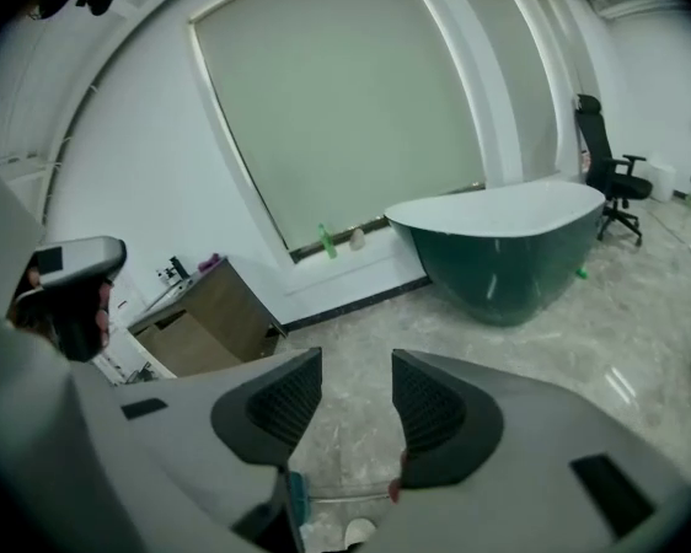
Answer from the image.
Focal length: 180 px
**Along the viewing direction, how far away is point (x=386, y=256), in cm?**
117.2 centimetres

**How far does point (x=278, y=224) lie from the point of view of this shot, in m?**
1.230 metres

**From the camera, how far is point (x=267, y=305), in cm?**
134.2 centimetres

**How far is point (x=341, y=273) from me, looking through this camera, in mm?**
1222 millimetres

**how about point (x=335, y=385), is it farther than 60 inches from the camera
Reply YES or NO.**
NO

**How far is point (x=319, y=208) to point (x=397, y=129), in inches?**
28.4 inches

